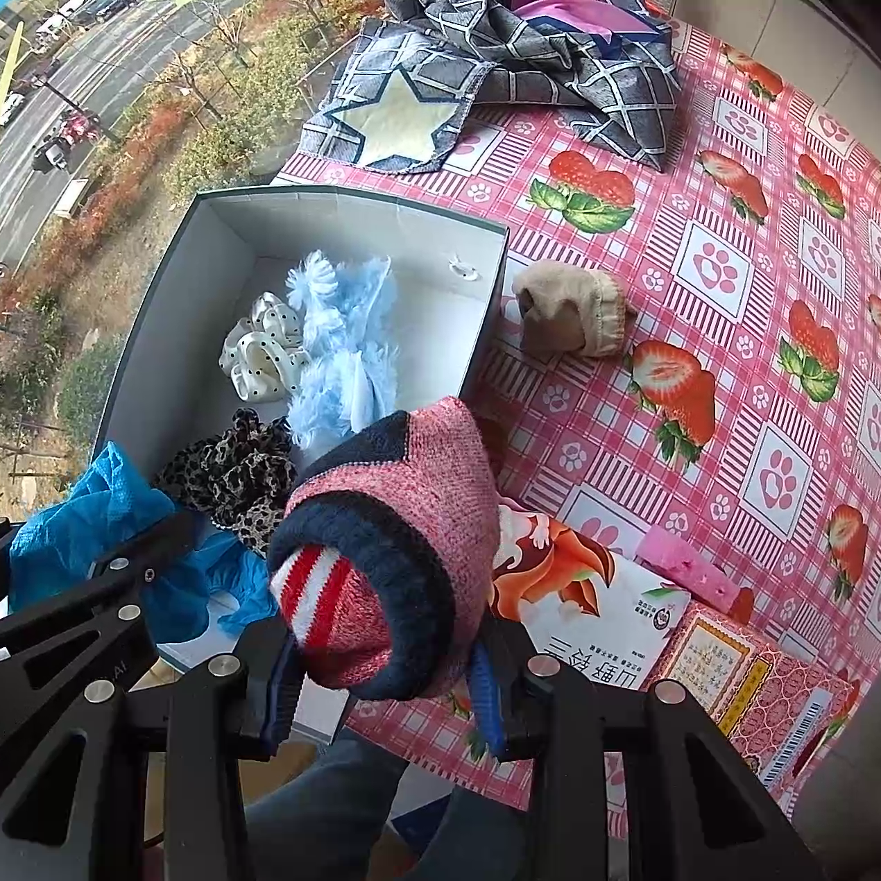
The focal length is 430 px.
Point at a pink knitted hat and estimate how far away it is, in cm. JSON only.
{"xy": [380, 558], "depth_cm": 7.7}
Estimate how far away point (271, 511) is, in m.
0.27
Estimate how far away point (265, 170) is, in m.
1.25
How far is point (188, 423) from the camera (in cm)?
30.7
